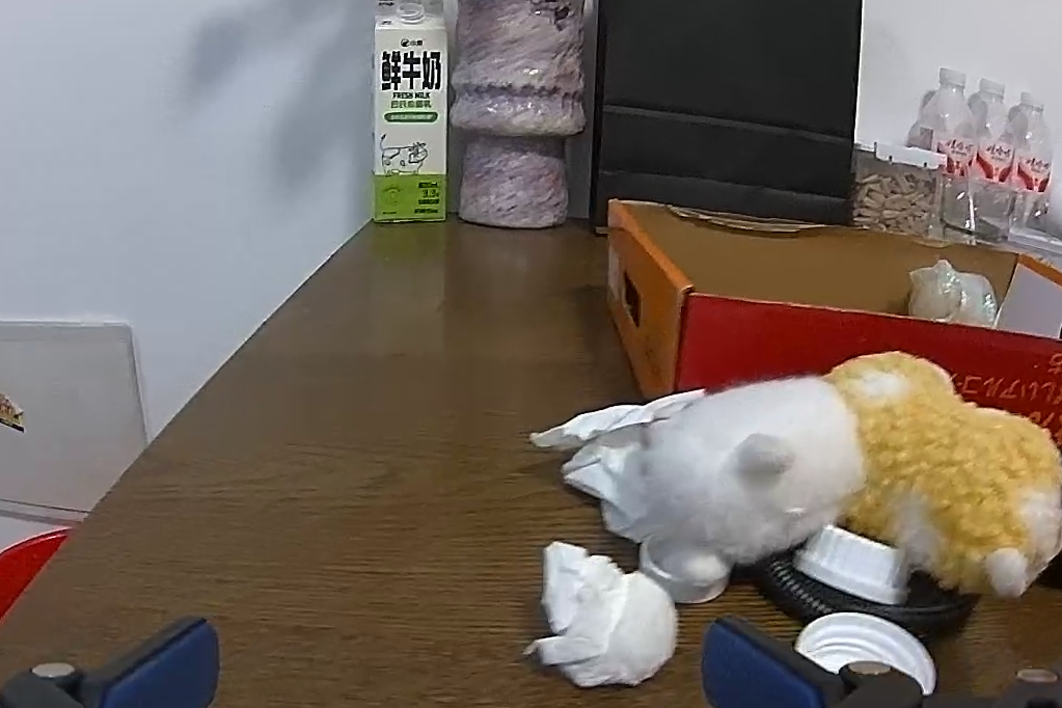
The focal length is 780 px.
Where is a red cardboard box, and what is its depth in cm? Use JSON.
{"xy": [779, 339], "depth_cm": 28.7}
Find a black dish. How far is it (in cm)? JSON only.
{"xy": [863, 600], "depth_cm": 20.9}
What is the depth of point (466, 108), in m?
0.704
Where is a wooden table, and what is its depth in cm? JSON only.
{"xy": [364, 484], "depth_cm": 30.0}
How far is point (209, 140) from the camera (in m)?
0.848
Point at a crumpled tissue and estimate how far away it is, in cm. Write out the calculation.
Position in the image: (608, 621)
Edge pixels: (595, 687), (616, 563)
Apparent span = sqrt((616 - 595)^2 + (687 - 563)^2) = 126 px
Physical span: about 3.5 cm
Distance from the camera = focal length * physical span / apparent span = 780 * 3.5 / 126 = 21.7 cm
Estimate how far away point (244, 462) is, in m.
0.312
